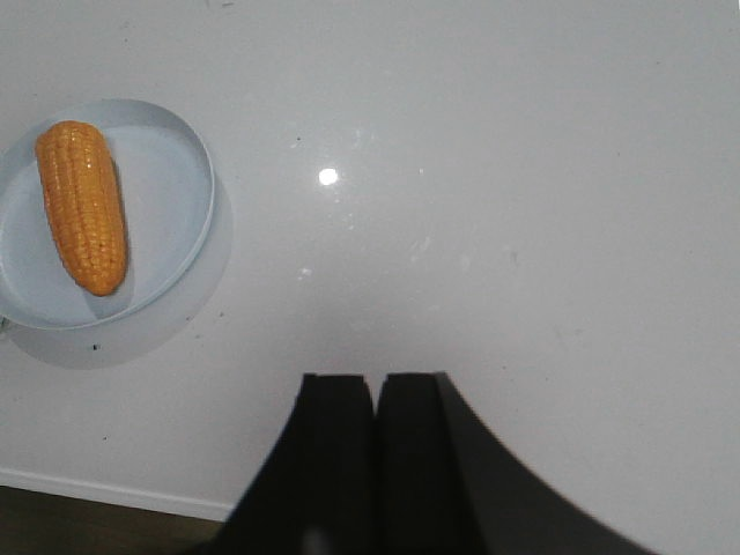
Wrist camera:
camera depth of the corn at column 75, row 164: 39.6 cm
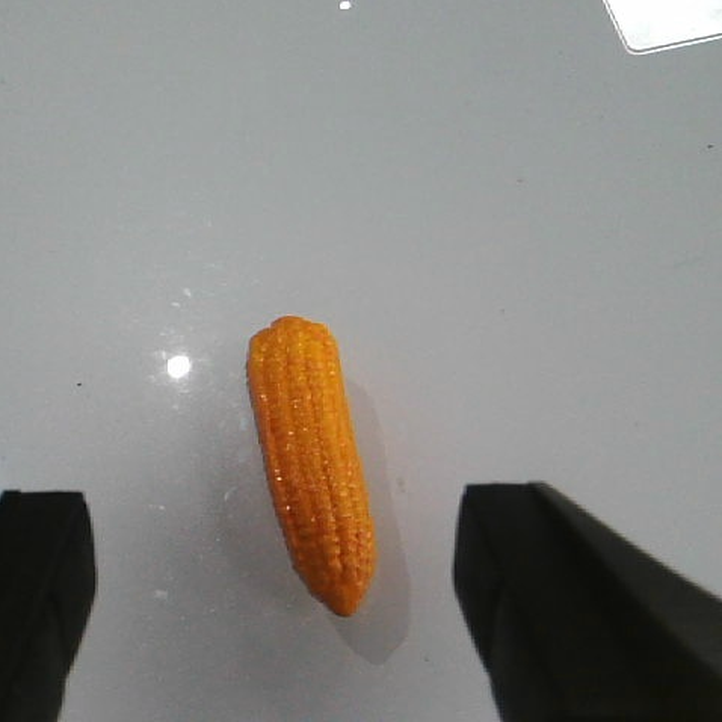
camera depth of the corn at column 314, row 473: 31.6 cm
